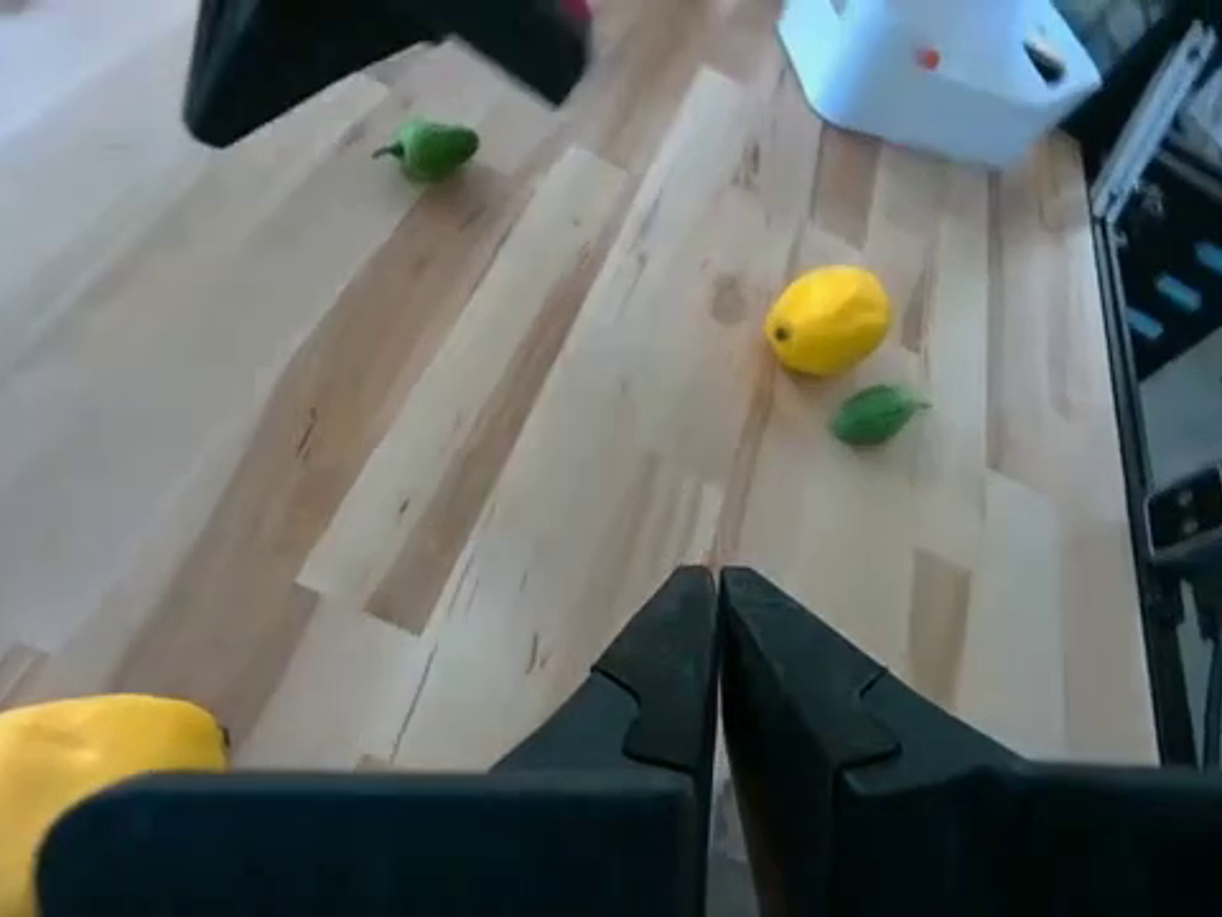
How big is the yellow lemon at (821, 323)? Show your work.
Actual size ≈ 5.7 cm
Endpoints: (772, 348), (884, 292)
Apparent size = √((884 − 772)² + (348 − 292)²) = 125 px
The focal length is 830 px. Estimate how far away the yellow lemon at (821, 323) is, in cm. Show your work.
Depth = focal length × actual size ÷ apparent size = 830 × 5.7 ÷ 125 = 37.8 cm
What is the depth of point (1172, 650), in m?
0.399
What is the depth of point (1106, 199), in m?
0.632
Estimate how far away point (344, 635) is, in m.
0.261
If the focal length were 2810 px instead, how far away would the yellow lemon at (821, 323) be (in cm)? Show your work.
Depth = focal length × actual size ÷ apparent size = 2810 × 5.7 ÷ 125 = 128.1 cm
